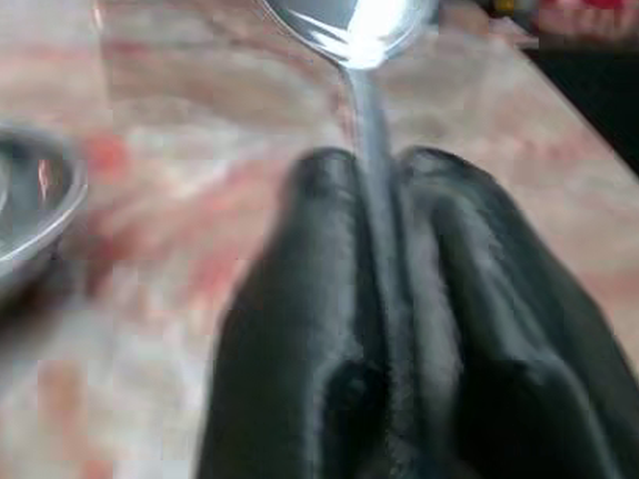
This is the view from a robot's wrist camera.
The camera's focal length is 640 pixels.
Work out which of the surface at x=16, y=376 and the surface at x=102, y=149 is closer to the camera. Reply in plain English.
Comparing the surface at x=16, y=376 with the surface at x=102, y=149, the nearer to the camera is the surface at x=16, y=376.
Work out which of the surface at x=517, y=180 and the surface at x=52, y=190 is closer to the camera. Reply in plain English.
Comparing the surface at x=517, y=180 with the surface at x=52, y=190, the nearer to the camera is the surface at x=52, y=190.
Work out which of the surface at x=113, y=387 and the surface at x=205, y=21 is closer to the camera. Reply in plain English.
Comparing the surface at x=113, y=387 with the surface at x=205, y=21, the nearer to the camera is the surface at x=113, y=387.
